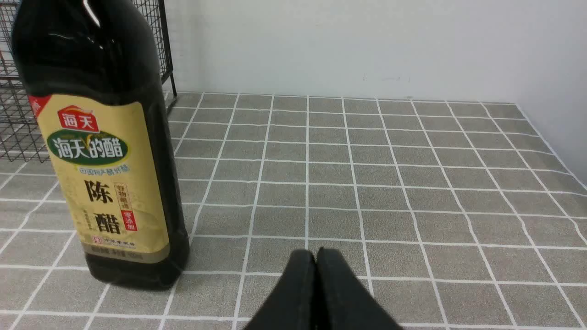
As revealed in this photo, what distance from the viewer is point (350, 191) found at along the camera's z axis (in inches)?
15.99

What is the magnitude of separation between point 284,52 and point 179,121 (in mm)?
160

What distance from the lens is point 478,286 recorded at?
0.317 m

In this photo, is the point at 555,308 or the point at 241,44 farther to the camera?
the point at 241,44

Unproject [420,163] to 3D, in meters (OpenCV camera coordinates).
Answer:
(0.128, -0.009, 0.449)

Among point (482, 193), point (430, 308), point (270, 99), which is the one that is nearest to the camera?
point (430, 308)

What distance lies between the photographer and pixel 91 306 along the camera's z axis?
29.3 centimetres

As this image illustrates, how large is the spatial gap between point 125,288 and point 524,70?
53.5 centimetres

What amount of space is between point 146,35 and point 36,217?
0.238 metres

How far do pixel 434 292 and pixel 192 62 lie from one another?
0.412 meters

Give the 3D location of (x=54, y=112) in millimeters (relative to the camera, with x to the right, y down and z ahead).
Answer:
(-128, -31, 215)

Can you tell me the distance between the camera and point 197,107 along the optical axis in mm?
540

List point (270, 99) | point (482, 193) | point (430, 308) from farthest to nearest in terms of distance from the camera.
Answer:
point (270, 99), point (482, 193), point (430, 308)

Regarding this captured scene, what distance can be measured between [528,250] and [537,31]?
314 millimetres

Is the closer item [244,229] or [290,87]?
[244,229]

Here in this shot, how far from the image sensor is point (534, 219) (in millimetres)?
383

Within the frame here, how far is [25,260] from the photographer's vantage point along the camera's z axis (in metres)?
0.326

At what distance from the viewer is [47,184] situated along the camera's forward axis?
402mm

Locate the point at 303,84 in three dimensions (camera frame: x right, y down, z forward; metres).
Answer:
(0.002, -0.120, 0.565)

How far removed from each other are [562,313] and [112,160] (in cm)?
31.9

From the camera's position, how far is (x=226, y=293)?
0.997 feet

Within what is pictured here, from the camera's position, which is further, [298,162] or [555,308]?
[298,162]

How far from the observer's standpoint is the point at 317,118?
0.521 m
